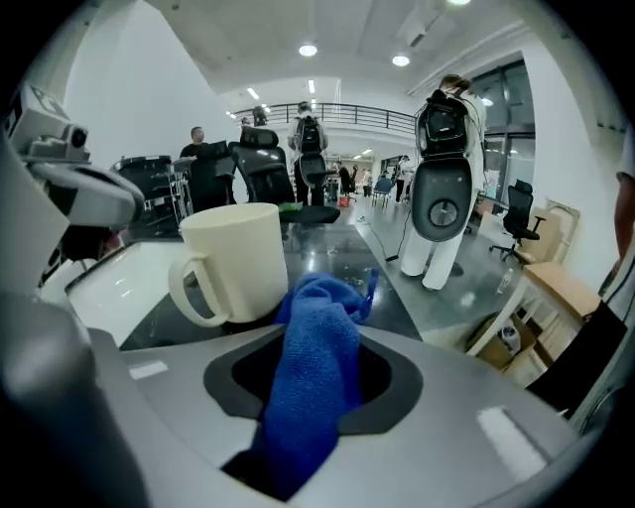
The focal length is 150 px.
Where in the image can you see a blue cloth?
(318, 367)

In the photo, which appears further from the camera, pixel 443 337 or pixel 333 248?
pixel 443 337

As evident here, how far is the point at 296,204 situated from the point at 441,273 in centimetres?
111.7

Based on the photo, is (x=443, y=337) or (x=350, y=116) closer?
(x=443, y=337)

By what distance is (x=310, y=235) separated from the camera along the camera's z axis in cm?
32.2

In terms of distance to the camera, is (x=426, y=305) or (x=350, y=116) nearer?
(x=426, y=305)

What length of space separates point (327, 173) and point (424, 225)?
75.0 cm

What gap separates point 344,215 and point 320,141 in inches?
58.30

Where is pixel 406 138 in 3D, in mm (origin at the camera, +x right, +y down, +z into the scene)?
(3434, -4368, 4429)

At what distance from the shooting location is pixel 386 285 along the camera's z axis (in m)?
0.180

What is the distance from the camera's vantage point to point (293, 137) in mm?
1569

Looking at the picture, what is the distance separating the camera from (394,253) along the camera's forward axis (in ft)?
4.819

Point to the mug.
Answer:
(238,259)

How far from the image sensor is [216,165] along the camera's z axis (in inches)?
45.54

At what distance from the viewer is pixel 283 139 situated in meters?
4.598

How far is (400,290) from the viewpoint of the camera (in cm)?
97.1

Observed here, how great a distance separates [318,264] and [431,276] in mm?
1003

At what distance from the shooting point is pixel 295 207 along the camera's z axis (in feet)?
3.509

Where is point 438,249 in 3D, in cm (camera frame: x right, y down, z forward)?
(79.5, -1.4, 82.7)
